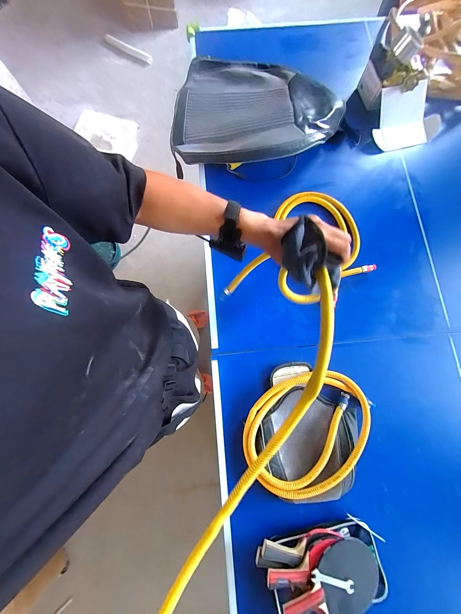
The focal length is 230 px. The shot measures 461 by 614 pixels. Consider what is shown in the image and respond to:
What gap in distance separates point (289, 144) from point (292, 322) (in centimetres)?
59.5

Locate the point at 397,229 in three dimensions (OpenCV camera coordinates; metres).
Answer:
(0.606, -0.281, 0.834)

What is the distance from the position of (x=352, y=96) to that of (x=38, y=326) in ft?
4.70

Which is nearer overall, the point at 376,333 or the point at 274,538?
the point at 274,538

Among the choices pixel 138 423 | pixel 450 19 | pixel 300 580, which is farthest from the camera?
pixel 450 19

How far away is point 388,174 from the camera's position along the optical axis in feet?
2.88

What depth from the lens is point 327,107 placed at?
0.83m

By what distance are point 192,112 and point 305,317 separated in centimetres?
92.0

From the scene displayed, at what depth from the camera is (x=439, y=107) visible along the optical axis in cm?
98.0

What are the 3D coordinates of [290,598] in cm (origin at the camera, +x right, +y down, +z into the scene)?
(14.4, 69.7, 54.9)

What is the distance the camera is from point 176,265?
1.62 m

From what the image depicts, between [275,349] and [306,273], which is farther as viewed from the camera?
[275,349]

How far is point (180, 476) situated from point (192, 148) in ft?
5.27

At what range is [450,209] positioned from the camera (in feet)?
3.41

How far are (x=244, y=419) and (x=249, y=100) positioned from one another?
3.767 feet

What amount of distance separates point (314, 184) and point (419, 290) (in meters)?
0.52

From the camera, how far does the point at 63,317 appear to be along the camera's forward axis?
197mm

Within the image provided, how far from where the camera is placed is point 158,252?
158.6 centimetres

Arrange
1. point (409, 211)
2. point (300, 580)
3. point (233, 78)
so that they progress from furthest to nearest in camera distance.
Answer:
point (233, 78), point (409, 211), point (300, 580)

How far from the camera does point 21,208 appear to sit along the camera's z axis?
183 millimetres

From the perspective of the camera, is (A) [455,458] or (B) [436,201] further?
(B) [436,201]

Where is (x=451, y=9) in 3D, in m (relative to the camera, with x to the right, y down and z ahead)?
(1.030, -1.392, 1.075)

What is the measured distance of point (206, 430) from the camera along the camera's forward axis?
1.45 m
